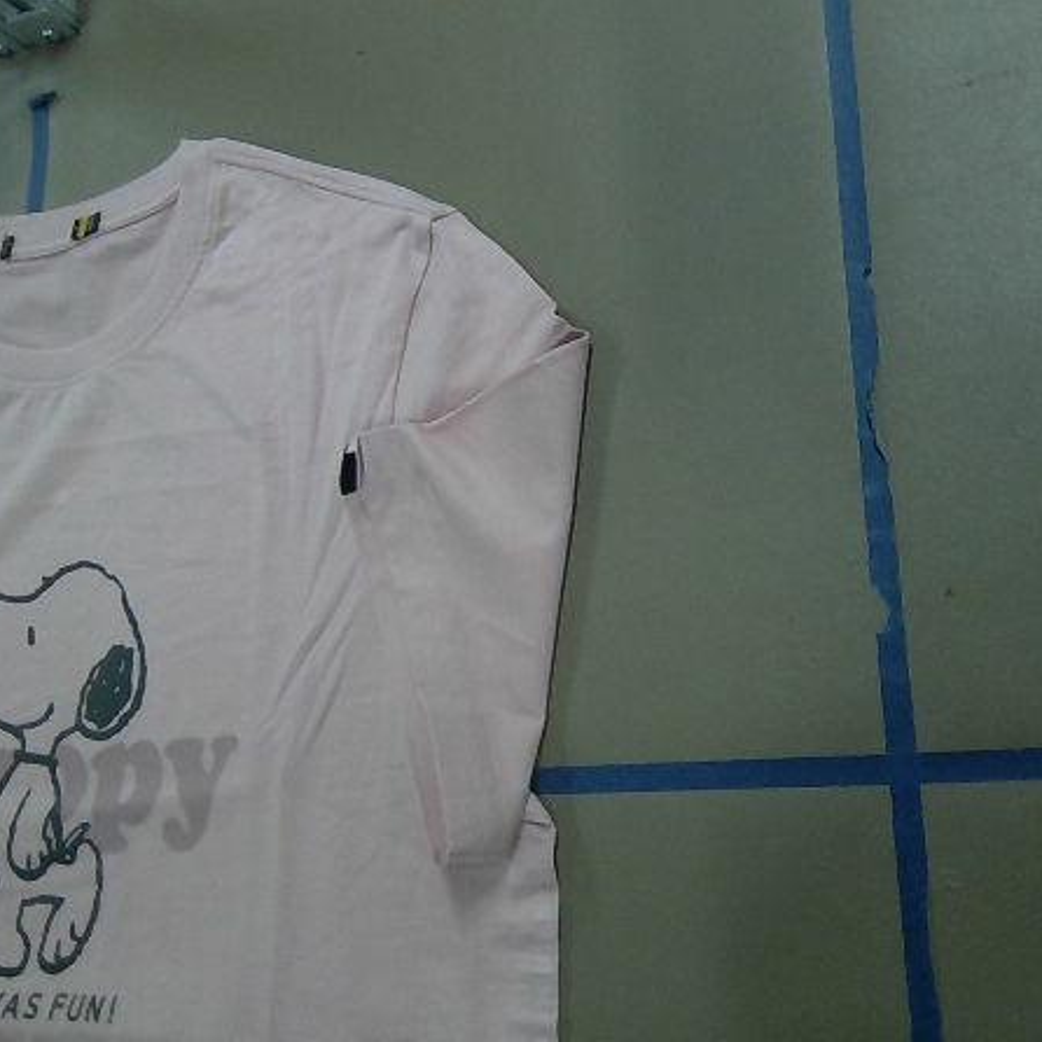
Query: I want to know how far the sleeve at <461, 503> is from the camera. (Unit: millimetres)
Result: Maybe 425 mm.
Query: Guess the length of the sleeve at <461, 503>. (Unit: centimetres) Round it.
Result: I'd guess 22 cm.
